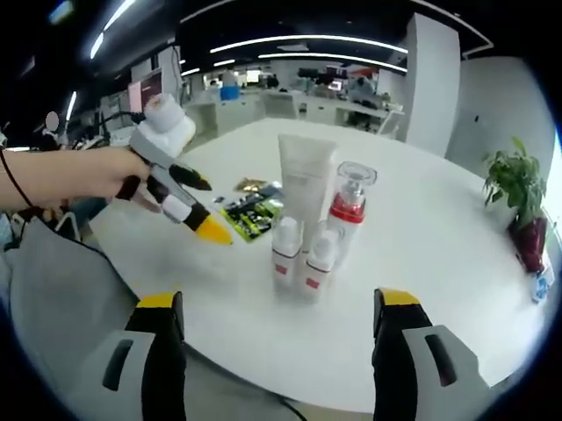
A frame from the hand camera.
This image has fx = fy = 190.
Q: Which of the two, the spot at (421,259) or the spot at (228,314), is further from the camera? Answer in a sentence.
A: Given the spot at (421,259) and the spot at (228,314), the farther one from the lens is the spot at (421,259).
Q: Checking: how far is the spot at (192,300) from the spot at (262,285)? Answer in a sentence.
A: The distance separating the spot at (192,300) and the spot at (262,285) is roughly 10.6 centimetres.
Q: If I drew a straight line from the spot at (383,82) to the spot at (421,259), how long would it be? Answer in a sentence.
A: The straight-line distance between the spot at (383,82) and the spot at (421,259) is 463.7 centimetres.
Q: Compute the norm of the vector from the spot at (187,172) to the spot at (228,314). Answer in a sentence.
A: The segment joining the spot at (187,172) and the spot at (228,314) has a length of 21.4 centimetres.
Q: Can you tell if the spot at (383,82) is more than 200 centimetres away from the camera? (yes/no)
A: yes
